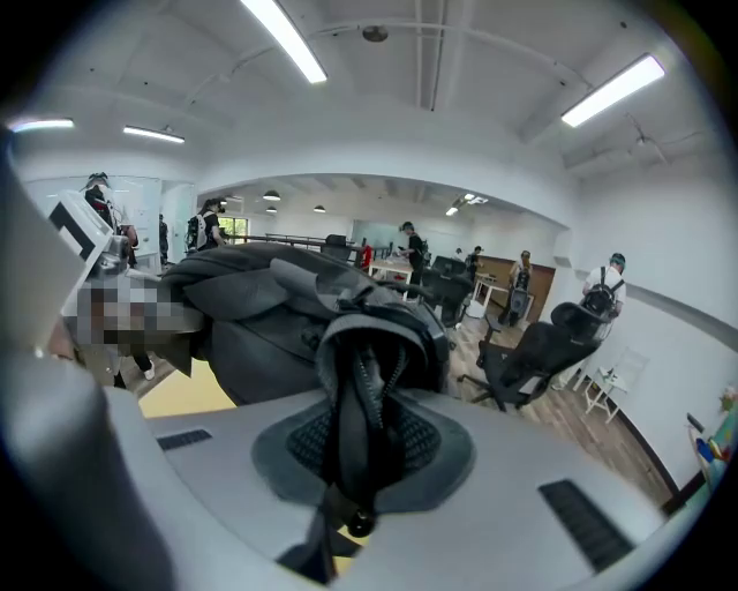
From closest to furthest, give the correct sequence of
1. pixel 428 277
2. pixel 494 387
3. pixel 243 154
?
pixel 494 387
pixel 428 277
pixel 243 154

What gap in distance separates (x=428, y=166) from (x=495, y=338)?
3.05m

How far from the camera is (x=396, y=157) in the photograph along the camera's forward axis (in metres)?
2.26

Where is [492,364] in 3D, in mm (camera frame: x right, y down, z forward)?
(906, 507, 1100)

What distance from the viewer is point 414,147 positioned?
2.16 m

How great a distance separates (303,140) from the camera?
7.746 feet

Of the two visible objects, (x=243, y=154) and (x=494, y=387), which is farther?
(x=243, y=154)

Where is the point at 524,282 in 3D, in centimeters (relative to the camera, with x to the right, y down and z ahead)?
(314.6, -29.6, 291.0)

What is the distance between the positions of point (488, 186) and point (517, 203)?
1.829ft

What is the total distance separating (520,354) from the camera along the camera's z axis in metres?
0.79

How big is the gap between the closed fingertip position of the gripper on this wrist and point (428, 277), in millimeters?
1774

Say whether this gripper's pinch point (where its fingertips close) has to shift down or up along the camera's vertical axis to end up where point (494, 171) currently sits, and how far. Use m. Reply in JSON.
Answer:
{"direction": "up", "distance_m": 2.014}

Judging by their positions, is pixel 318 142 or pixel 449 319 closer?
pixel 449 319

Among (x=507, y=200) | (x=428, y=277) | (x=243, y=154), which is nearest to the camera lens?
(x=428, y=277)

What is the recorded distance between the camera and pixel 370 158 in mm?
2321

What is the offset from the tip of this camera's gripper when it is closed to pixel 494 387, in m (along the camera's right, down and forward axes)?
(0.842, 0.568, 0.857)

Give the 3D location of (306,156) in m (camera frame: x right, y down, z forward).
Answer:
(-1.153, -2.454, 2.445)

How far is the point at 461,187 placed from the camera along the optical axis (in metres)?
2.21

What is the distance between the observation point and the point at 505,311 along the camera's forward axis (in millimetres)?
3299

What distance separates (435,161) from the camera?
2172 millimetres

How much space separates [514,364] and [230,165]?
5.58 metres

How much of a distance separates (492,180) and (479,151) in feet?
1.70

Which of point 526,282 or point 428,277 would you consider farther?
point 526,282

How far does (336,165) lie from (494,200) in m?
2.63

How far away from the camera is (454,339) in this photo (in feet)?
7.89

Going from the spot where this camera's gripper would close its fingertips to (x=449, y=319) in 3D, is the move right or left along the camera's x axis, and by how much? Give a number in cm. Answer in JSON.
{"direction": "right", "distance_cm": 88.0}

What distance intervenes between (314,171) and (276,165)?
88.4 cm
